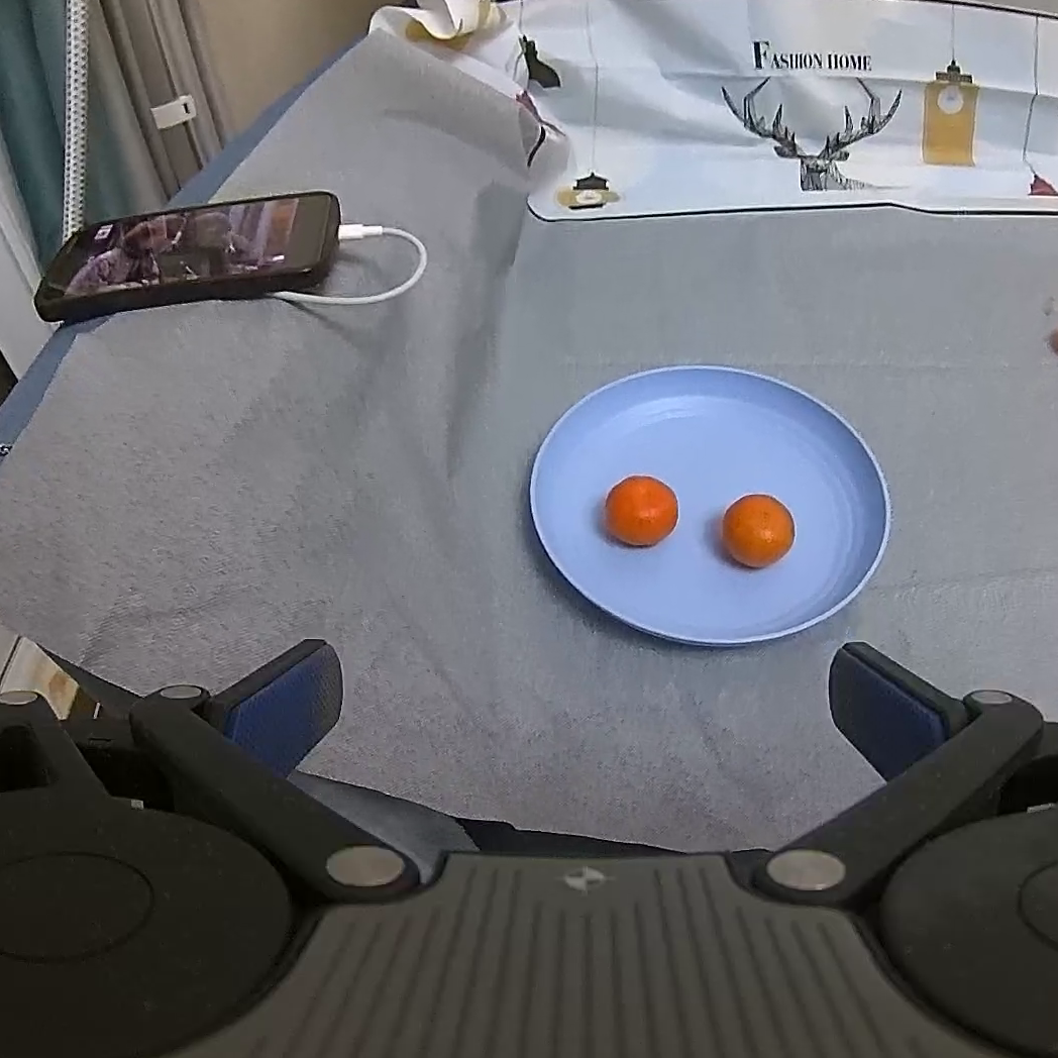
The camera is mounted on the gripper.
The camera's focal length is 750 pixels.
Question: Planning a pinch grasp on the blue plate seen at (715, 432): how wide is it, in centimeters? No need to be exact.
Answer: 20

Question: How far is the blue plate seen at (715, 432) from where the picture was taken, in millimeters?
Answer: 456

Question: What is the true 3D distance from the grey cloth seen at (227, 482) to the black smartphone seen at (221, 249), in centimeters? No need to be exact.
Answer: 13

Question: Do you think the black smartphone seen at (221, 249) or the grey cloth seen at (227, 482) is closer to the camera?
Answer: grey cloth

